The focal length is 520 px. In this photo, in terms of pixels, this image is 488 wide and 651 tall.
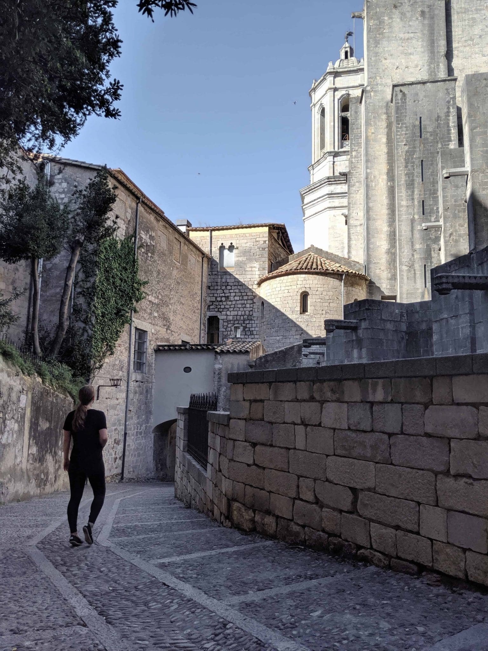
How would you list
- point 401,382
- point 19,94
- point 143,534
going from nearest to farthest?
point 401,382 → point 143,534 → point 19,94

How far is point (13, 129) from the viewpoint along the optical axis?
27.4 feet

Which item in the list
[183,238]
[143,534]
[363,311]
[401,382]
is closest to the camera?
[401,382]

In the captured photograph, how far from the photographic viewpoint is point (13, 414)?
9820 millimetres

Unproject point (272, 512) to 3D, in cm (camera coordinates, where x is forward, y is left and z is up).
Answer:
(514, -29, -186)

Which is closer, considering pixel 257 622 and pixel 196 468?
pixel 257 622

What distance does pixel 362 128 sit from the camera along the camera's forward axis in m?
27.9

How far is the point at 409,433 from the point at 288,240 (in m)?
28.5

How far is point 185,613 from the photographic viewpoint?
3.07 meters

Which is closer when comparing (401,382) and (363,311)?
(401,382)

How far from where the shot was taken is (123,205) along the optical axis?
18188 millimetres

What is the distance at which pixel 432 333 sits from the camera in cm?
1088

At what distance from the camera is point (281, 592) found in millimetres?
3420

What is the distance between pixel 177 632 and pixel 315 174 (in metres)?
40.1

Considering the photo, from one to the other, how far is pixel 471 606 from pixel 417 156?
24.0 metres

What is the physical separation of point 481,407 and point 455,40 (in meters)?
30.0

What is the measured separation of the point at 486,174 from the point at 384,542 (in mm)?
18393

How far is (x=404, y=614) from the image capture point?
2.91 meters

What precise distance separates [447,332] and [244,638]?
25.3 ft

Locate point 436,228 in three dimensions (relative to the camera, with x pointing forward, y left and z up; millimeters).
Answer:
(22344, -8298, 4207)

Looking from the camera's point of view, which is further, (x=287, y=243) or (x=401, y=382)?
(x=287, y=243)

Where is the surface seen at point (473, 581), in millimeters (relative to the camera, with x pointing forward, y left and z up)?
(3152, -1401, -1562)

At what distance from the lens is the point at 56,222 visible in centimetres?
1426
